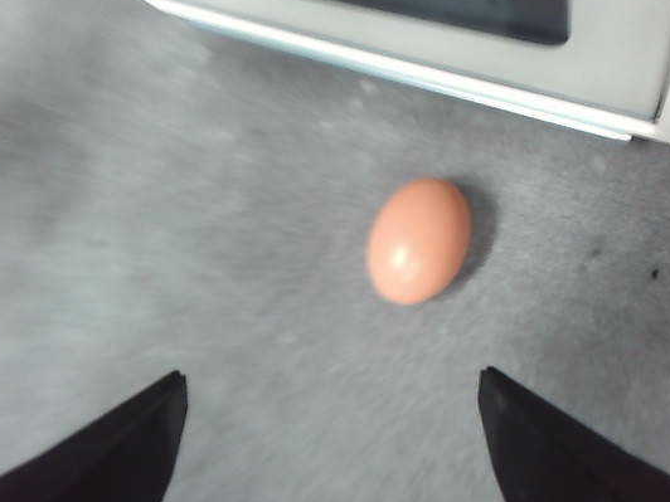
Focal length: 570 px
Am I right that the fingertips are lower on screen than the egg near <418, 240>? yes
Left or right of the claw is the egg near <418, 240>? right
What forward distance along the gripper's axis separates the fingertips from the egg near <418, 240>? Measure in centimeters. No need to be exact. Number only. 12
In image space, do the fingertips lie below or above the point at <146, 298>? below
